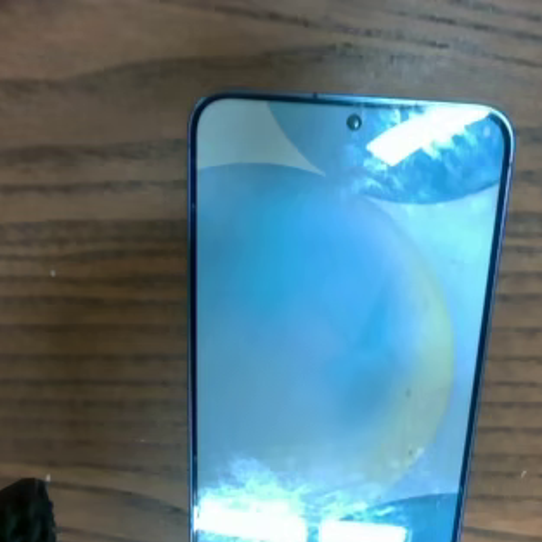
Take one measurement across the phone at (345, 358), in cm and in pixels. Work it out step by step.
Physical size ≈ 7.5 cm
Edge pixels: (191, 358), (482, 358)
Size in the image = 482 - 191 = 291 px
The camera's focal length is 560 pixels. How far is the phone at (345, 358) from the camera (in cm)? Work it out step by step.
Distance from the camera = focal length · physical size / size in the image = 560 · 7.5 / 291 = 14.4 cm
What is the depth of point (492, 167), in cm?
13.6
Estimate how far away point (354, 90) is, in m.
0.14
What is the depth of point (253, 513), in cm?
15.4
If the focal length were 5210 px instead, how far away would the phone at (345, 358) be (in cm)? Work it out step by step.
Distance from the camera = focal length · physical size / size in the image = 5210 · 7.5 / 291 = 134.3 cm
